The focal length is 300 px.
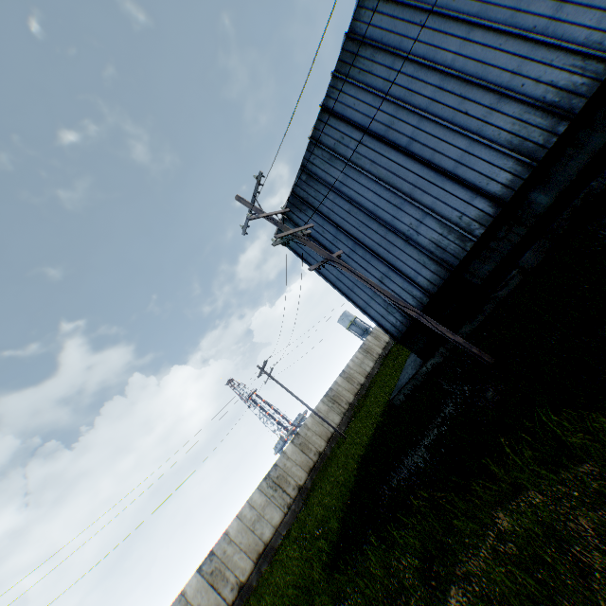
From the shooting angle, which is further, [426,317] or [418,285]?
[418,285]

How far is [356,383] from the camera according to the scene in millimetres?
36312

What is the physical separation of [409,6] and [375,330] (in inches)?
1529

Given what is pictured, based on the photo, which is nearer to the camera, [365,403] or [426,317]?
[426,317]

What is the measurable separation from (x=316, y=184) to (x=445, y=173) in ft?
21.4

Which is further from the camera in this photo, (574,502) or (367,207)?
(367,207)

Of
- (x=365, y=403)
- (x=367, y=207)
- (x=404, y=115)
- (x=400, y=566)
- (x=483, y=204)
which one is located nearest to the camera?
(x=400, y=566)

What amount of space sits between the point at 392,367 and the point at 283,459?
1230 cm

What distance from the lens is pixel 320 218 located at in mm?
16312

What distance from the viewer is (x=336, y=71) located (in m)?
13.9

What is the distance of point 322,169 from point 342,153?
1.35 meters

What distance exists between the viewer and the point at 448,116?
1141 cm

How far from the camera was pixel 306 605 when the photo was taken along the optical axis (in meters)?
9.33

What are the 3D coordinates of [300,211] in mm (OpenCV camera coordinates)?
(-134, -5164, 17125)

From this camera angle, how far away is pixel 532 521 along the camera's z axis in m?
3.79

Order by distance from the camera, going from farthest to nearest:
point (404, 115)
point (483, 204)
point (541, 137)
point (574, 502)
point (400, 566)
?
point (404, 115)
point (483, 204)
point (541, 137)
point (400, 566)
point (574, 502)

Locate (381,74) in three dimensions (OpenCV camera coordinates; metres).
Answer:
(3.26, -9.55, 12.66)

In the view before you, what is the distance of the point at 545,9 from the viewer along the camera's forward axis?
913 cm

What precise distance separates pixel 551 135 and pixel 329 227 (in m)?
9.21

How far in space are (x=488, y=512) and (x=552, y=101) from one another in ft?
38.5

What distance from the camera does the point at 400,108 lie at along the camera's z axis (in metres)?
12.5

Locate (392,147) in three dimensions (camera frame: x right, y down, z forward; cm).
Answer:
(384, -668, 1300)

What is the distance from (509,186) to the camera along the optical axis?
10641 millimetres
